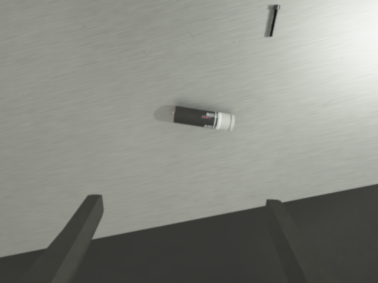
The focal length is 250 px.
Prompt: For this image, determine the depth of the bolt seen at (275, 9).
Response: 182 millimeters.

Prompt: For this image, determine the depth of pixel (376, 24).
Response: 190 millimeters.

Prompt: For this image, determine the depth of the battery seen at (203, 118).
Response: 205 millimeters.

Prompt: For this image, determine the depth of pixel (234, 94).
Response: 211 millimeters.

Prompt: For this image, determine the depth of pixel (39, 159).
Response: 235 millimeters.

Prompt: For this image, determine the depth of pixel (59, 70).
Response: 203 millimeters.

